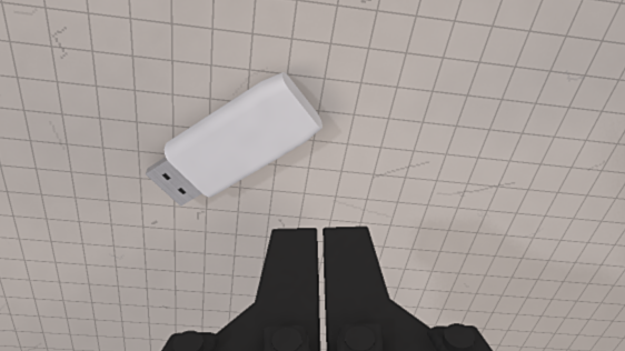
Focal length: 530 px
Along the camera's viewing axis, pixel <515, 146> is 149 mm out.
The range from the camera to the plug at <236, 140> is 136 mm.
Pixel <585, 92> lies at roughly 139 mm from the camera.
Between pixel <599, 341> and pixel <415, 258>, the one that lies farther from the camera is pixel <599, 341>.
From the viewpoint of this photo, pixel <18, 36> is 125 mm away.
The distance from the camera to pixel <323, 43> comes out to 129 mm.
Relative to the camera, pixel <267, 26> sits at a depth of 126 mm.
